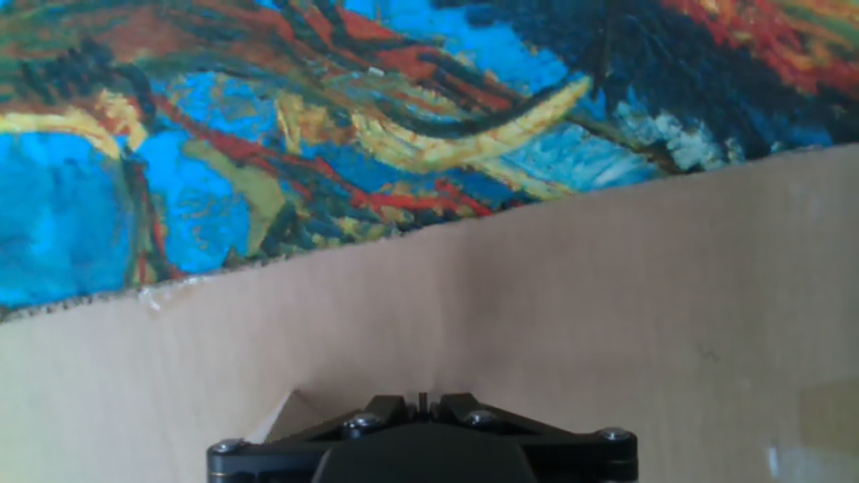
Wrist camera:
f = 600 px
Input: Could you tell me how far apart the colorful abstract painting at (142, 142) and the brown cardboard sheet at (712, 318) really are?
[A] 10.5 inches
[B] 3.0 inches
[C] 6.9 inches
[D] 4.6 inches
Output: A
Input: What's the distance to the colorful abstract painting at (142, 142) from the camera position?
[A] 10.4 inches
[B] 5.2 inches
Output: A
